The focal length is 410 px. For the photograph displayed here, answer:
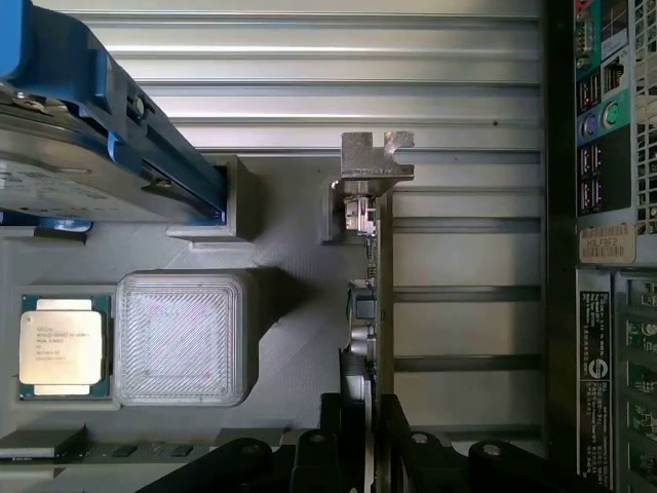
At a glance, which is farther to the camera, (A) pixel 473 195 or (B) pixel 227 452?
(A) pixel 473 195

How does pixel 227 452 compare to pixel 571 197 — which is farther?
pixel 571 197

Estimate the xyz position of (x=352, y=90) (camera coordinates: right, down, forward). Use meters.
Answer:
(0.015, -0.094, 0.236)

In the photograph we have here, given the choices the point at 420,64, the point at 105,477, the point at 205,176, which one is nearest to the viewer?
the point at 205,176

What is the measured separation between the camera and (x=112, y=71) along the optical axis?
0.273 feet

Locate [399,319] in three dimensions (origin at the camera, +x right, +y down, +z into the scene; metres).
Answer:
(0.041, 0.039, 0.230)

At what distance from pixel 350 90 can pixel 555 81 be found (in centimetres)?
11.2

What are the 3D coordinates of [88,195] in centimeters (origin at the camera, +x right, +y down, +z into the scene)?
(-8.9, -2.1, 14.9)

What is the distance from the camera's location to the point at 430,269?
0.232 metres

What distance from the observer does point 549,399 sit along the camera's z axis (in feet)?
0.705

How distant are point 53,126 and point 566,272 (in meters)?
0.230

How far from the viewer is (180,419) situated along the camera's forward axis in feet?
0.717

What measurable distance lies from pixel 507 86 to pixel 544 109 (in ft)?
0.092

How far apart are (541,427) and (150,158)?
240 millimetres

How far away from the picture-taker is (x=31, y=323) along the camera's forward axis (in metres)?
0.205

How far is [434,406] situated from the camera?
228 mm

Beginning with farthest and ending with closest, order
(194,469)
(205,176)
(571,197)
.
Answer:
(571,197) → (205,176) → (194,469)

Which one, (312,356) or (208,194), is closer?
(208,194)

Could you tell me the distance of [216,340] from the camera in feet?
0.270

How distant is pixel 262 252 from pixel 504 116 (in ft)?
0.530

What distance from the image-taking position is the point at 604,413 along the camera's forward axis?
210 millimetres

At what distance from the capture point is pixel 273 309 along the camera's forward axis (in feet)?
0.729
